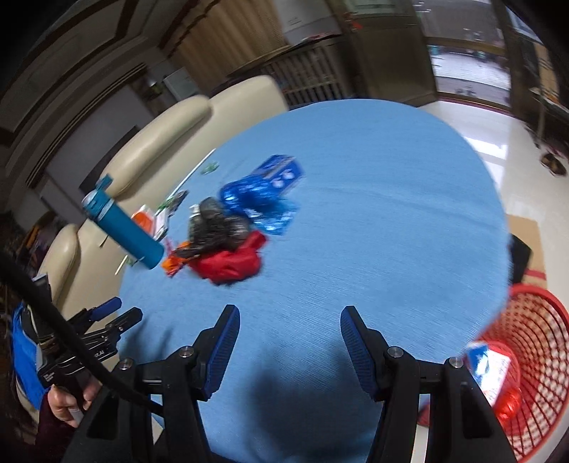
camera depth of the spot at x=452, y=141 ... 27.3 centimetres
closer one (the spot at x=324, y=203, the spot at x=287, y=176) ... the spot at x=324, y=203
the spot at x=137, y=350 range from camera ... 29.7 centimetres
